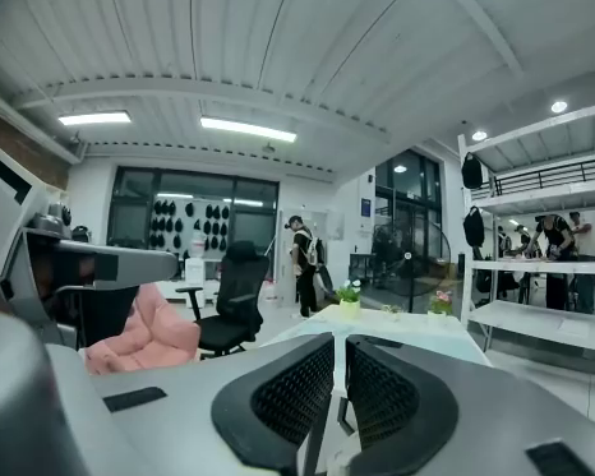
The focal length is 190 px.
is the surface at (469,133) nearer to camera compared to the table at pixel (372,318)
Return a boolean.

False

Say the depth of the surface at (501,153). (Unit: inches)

~34.5in.

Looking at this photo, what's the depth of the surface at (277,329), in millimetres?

~2405mm.

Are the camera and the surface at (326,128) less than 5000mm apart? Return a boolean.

True

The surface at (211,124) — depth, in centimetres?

~210.9cm.

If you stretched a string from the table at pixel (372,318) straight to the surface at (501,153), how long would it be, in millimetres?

~1546mm.

